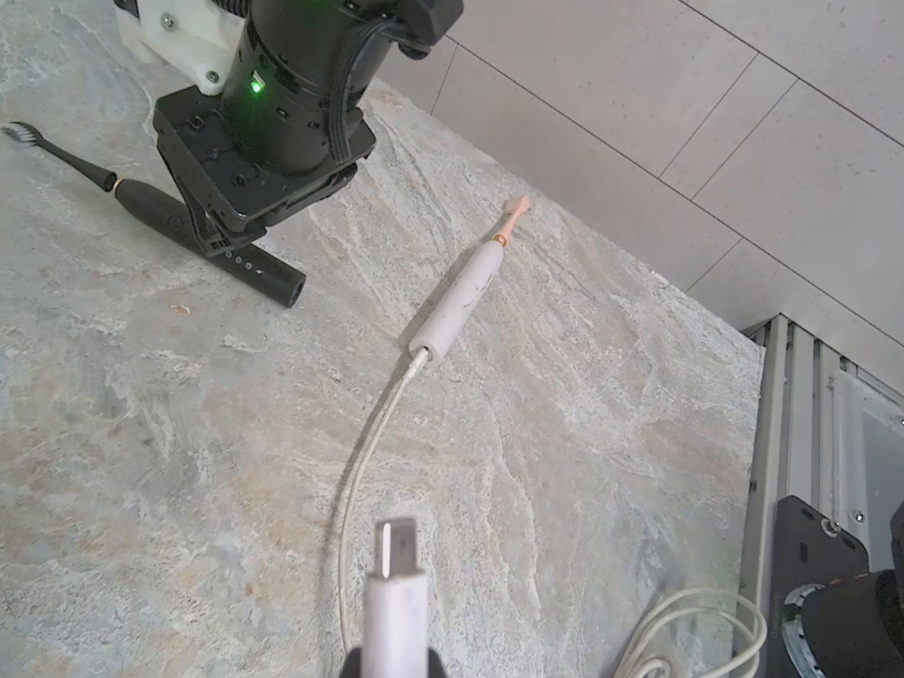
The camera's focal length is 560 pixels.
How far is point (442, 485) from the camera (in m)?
0.341
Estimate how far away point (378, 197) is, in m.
0.460
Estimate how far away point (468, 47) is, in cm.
53.8
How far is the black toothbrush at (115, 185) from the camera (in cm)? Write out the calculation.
Actual size ≈ 23.0 cm
Edges: (7, 122), (299, 293)
Size in pixels = sqrt((299 - 7)^2 + (293 - 122)^2) = 338 px
Distance from the camera = focal length * actual size / size in pixels = 560 * 23.0 / 338 = 38.1 cm
